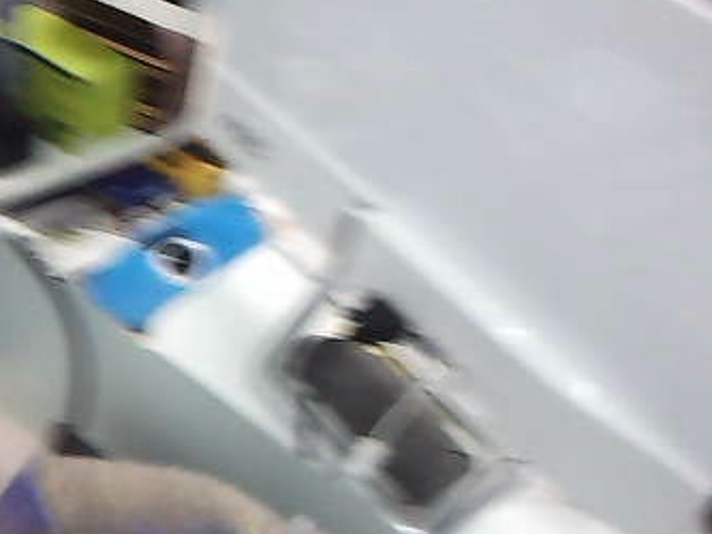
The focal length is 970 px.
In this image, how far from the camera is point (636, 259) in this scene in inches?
23.12

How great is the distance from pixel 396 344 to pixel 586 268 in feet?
0.574

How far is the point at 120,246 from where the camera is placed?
0.941 m

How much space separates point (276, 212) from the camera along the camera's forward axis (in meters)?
1.001

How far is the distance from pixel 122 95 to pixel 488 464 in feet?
1.632

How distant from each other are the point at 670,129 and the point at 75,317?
0.402 metres

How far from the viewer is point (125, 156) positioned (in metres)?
0.986

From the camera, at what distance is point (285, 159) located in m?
0.812

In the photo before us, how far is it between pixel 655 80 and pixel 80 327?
1.326ft

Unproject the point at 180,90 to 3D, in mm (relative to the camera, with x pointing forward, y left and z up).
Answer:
(994, 182, 183)

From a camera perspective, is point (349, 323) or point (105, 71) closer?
point (349, 323)

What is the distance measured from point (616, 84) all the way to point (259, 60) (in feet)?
1.126

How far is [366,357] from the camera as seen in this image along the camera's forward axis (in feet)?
2.401

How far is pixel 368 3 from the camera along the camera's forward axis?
69.5cm

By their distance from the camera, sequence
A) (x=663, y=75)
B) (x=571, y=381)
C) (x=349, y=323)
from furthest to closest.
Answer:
(x=349, y=323) > (x=571, y=381) > (x=663, y=75)

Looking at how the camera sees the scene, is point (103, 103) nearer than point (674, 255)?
No

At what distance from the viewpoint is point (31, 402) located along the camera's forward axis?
0.757 metres

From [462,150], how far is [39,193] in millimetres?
447

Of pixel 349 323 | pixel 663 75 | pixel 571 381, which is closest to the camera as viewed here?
pixel 663 75

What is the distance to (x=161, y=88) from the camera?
0.979 m

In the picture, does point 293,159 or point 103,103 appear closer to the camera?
point 293,159

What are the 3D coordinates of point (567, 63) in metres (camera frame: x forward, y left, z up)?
(0.584, -0.129, 0.124)

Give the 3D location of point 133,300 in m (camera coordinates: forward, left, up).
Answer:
(0.889, 0.202, -0.030)
